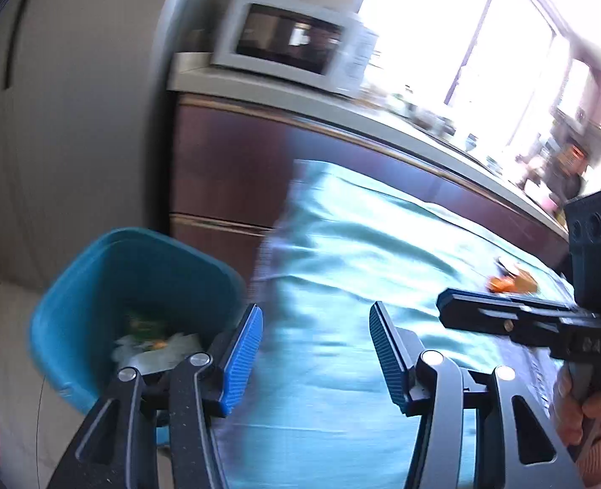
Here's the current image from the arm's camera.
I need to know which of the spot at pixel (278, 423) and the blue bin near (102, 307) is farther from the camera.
the blue bin near (102, 307)

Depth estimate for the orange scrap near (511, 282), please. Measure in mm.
300 mm

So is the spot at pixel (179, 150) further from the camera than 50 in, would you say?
no

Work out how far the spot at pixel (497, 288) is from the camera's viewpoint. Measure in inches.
11.4 in

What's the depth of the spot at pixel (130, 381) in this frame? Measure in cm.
6.2 cm

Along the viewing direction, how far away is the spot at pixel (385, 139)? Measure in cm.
58.7 cm

